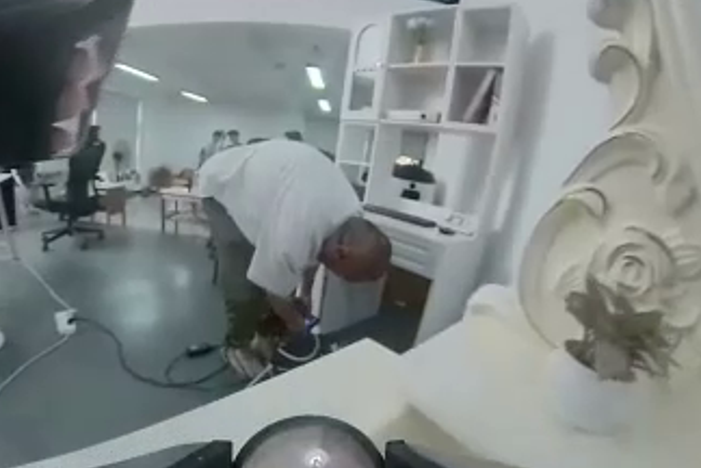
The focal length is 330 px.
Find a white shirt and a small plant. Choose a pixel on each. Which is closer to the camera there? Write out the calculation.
White shirt: pixel (286, 196), depth ~ 101.1 cm
Small plant: pixel (622, 339), depth ~ 15.1 cm
Depths: 15.1 < 101.1
Closer to the camera: small plant
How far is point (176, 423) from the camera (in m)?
0.263
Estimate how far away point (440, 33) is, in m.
1.410
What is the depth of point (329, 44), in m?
2.999
